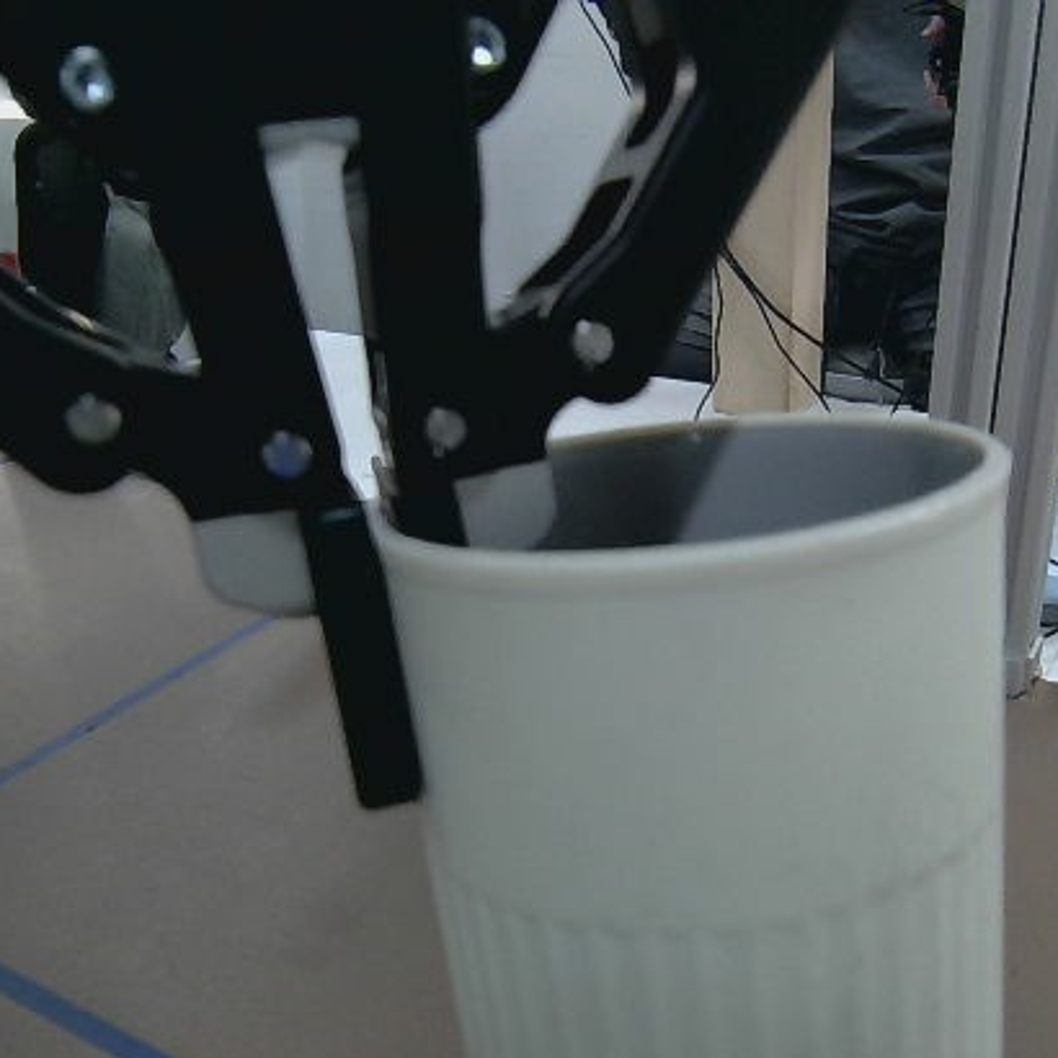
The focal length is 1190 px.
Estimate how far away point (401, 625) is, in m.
0.152
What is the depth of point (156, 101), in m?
0.126
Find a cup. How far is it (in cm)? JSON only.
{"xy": [705, 710], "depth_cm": 13.5}
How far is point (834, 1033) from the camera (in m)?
0.150
